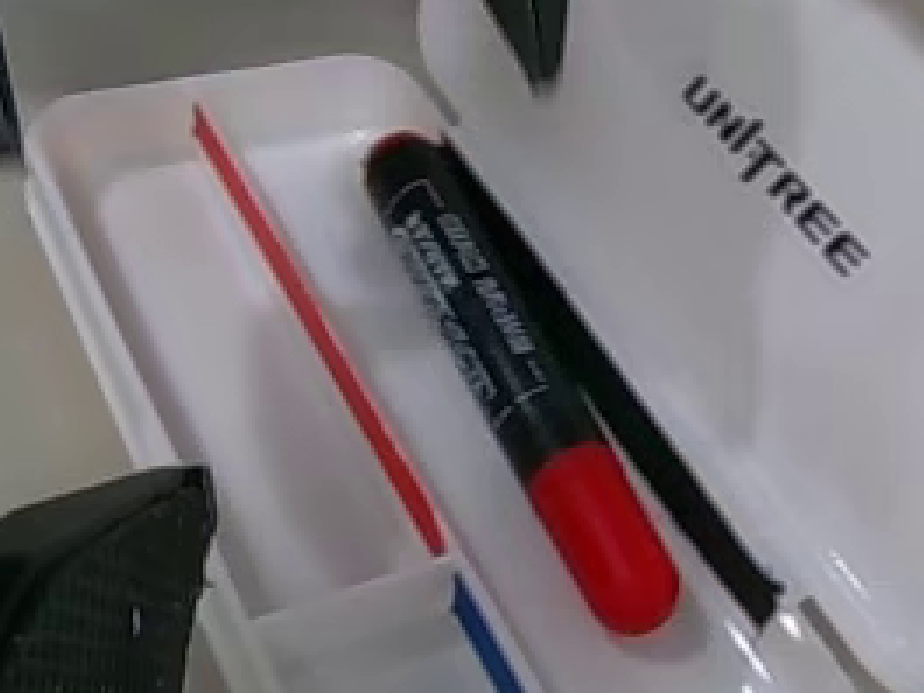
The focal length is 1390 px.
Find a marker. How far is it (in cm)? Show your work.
Position in the image: (551, 439)
Opposite edges: (481, 405), (561, 361)
Span in the image = √((561 - 481)² + (405 - 361)²) = 91 px
Actual span ≈ 1.7 cm
Depth = focal length × actual span / span in the image = 1390 × 1.7 / 91 = 26.0 cm
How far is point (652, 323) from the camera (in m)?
0.275
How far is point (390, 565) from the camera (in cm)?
24.6
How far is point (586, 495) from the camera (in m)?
0.245
